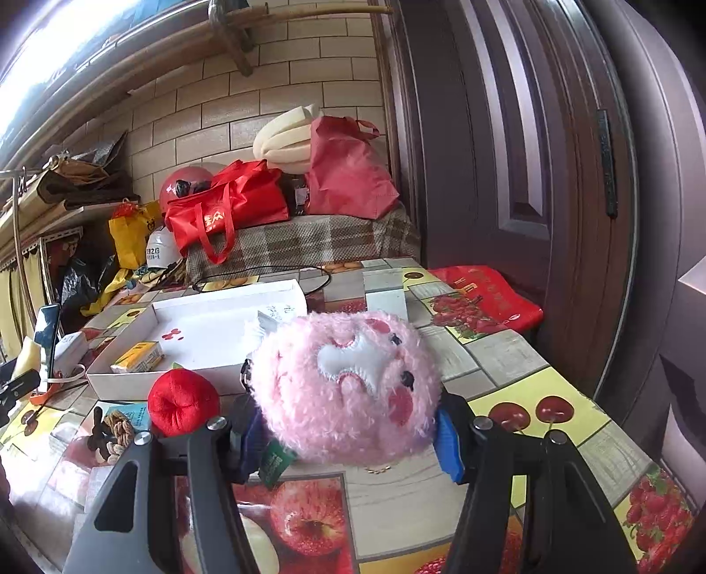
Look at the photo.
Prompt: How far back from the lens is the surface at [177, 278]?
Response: about 80.8cm

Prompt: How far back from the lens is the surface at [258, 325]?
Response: about 31.8cm

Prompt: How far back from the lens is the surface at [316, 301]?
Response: about 48.5cm

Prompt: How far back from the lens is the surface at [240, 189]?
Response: about 68.7cm

